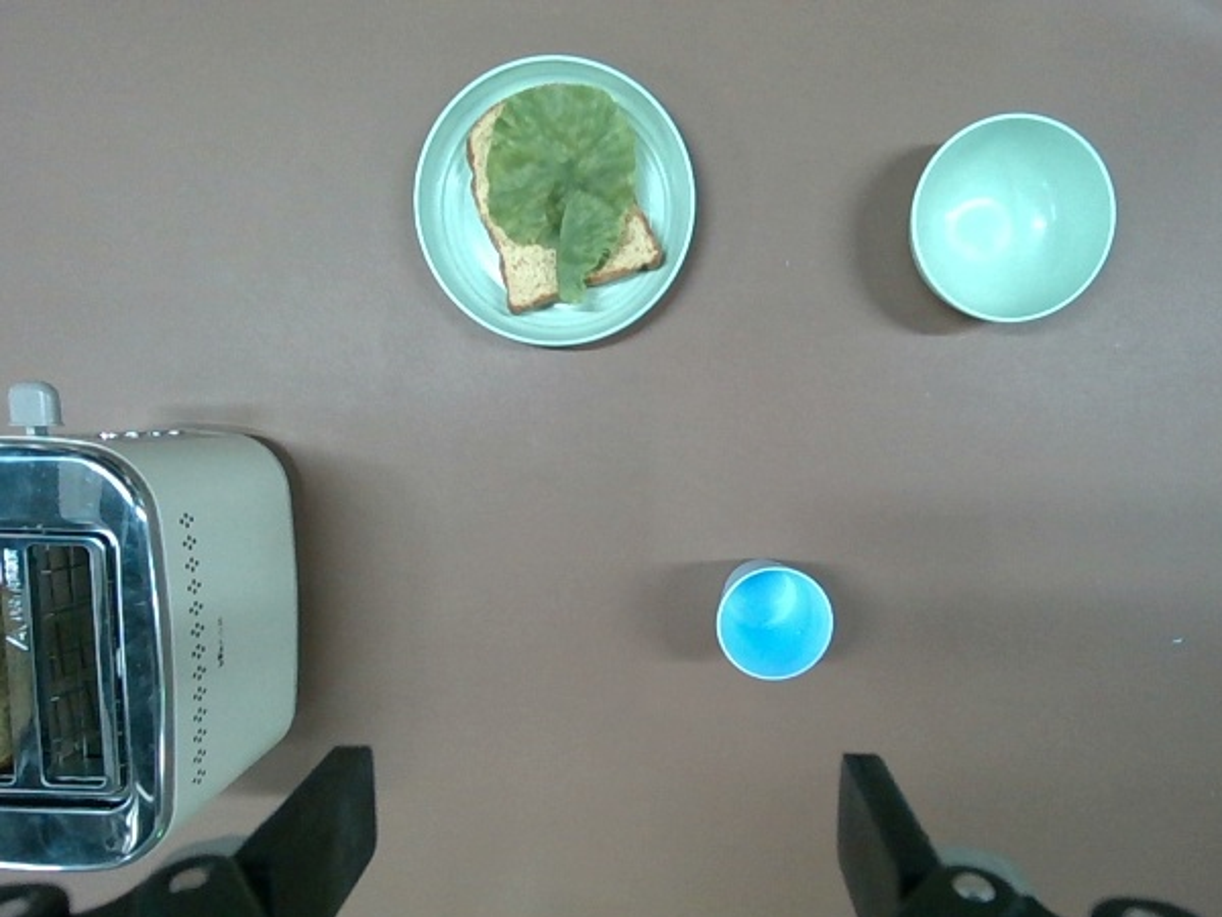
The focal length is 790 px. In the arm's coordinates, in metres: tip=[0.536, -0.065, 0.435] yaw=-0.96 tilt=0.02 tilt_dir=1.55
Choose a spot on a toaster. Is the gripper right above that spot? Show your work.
Toaster: at (147, 541)
Going straight down, the gripper lands at: (657, 536)
Gap right in the picture ≈ -0.279 m
Gap up in the picture ≈ 0.024 m
Picture right, in the arm's axes = (cos(yaw), sin(yaw)) = (cos(-0.96), sin(-0.96)) = (0.574, -0.819)
Picture up, in the arm's axes = (-sin(yaw), cos(yaw)) = (0.819, 0.574)
Move = gap right × picture right + gap up × picture up = -0.279 × (0.574, -0.819) + 0.024 × (0.819, 0.574) = (-0.140, 0.242) m
Goal = tip + move = (0.536, -0.065) + (-0.140, 0.242) = (0.396, 0.177) m
Length of the move = √((-0.140)² + 0.242²) = 0.280 m
Lined up (within 0.02 m)? 0.280 ≥ 0.02, so no
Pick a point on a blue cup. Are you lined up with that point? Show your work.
Blue cup: at (776, 612)
Going straight down, the gripper lands at: (657, 536)
Gap right in the picture ≈ 0.090 m
Gap up in the picture ≈ -0.057 m
Picture right, in the arm's axes = (cos(yaw), sin(yaw)) = (cos(-0.96), sin(-0.96)) = (0.574, -0.819)
Picture up, in the arm's axes = (-sin(yaw), cos(yaw)) = (0.819, 0.574)
Move = gap right × picture right + gap up × picture up = 0.090 × (0.574, -0.819) + (-0.057) × (0.819, 0.574) = (0.005, -0.106) m
Goal = tip + move = (0.536, -0.065) + (0.005, -0.106) = (0.541, -0.171) m
Length of the move = √(0.005² + (-0.106)²) = 0.106 m
Lined up (within 0.02 m)? 0.106 ≥ 0.02, so no
